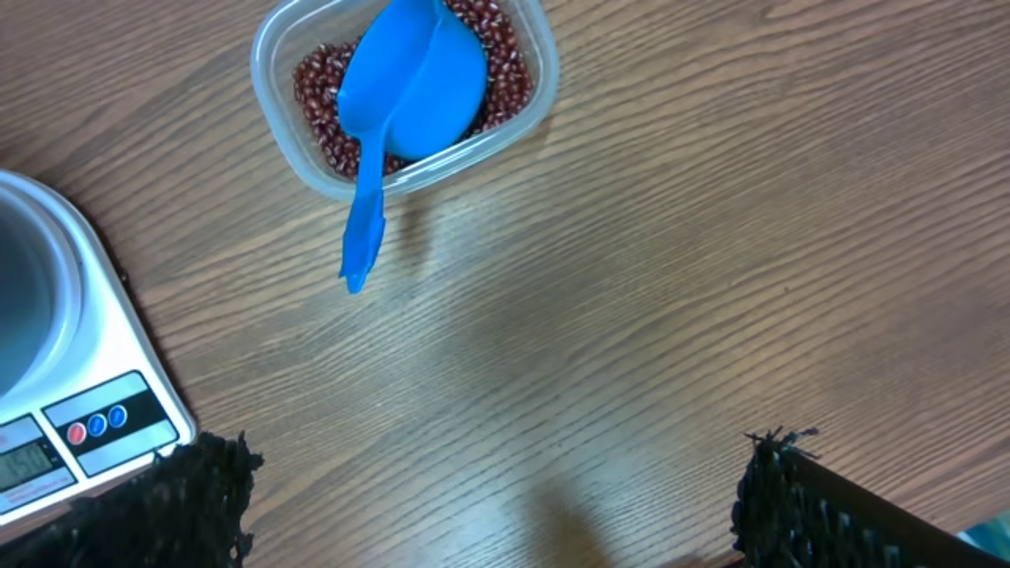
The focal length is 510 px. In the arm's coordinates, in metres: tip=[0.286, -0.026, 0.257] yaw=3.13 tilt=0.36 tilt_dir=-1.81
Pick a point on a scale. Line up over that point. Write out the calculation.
Scale: pixel (92, 411)
Spot straight below the gripper: (470, 299)
Error right in the image ~ -0.248 m
Error up in the image ~ -0.072 m
Image right, in the arm's axes = (cos(yaw), sin(yaw)) = (cos(3.13), sin(3.13)) = (-1.000, 0.012)
Image up, in the arm's axes = (-sin(yaw), cos(yaw)) = (-0.012, -1.000)
Move = error right * image right + error up * image up = -0.248 * (-1.000, 0.012) + (-0.072) * (-0.012, -1.000) = (0.249, 0.069) m
Goal = tip + move = (0.286, -0.026) + (0.249, 0.069) = (0.535, 0.043) m
Distance to move = sqrt(0.249**2 + 0.069**2) = 0.258 m
Lined up already (within 0.02 m)? 0.258 >= 0.02, so no
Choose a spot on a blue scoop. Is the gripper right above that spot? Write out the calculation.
Blue scoop: pixel (415, 79)
Spot straight below the gripper: (470, 299)
Error right in the image ~ -0.030 m
Error up in the image ~ 0.121 m
Image right, in the arm's axes = (cos(yaw), sin(yaw)) = (cos(3.13), sin(3.13)) = (-1.000, 0.012)
Image up, in the arm's axes = (-sin(yaw), cos(yaw)) = (-0.012, -1.000)
Move = error right * image right + error up * image up = -0.030 * (-1.000, 0.012) + 0.121 * (-0.012, -1.000) = (0.029, -0.121) m
Goal = tip + move = (0.286, -0.026) + (0.029, -0.121) = (0.315, -0.147) m
Distance to move = sqrt(0.029**2 + (-0.121)**2) = 0.124 m
Lined up (within 0.02 m)? 0.124 >= 0.02, so no
